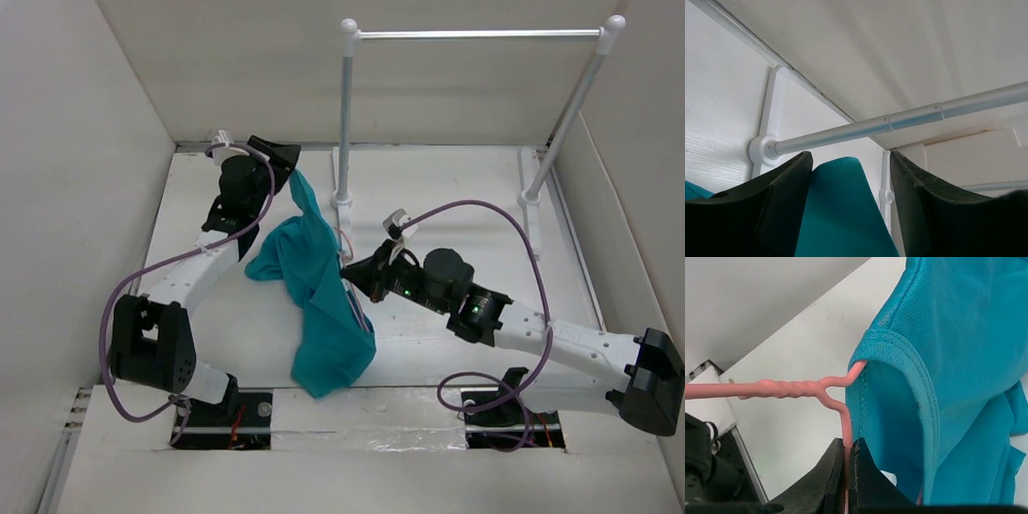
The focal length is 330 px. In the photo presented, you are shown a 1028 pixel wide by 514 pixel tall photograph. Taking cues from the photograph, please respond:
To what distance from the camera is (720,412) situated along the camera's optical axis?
0.59 metres

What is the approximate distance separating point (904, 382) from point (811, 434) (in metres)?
0.36

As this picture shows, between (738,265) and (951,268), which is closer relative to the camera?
(951,268)

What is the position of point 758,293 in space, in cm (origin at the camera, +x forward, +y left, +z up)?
(67.6, 19.7, 18.5)

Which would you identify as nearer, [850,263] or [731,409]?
[731,409]

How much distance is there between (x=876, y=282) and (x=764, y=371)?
0.27 metres

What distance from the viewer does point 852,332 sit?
58.0 cm

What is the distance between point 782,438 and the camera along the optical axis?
19.94 inches

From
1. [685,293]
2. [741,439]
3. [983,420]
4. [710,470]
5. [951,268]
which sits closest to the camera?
[951,268]

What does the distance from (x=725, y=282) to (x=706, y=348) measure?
15.2cm

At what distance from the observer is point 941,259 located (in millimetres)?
158

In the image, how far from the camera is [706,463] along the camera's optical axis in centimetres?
39.8

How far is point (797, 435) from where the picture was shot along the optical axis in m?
0.50

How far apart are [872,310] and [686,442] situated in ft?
1.21

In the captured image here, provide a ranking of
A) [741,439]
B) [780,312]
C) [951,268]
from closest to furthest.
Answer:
1. [951,268]
2. [741,439]
3. [780,312]

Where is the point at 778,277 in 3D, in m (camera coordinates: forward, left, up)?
(0.673, 0.157, 0.216)

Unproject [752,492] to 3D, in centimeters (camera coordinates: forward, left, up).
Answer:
(46.2, 14.8, -15.2)

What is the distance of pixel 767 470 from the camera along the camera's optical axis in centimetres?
48.2

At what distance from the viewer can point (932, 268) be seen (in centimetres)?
15.0

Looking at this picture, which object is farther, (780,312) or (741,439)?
(780,312)

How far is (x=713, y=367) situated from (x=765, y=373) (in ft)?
0.48

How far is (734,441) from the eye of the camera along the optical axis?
53.6cm

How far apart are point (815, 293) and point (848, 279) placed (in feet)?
0.30
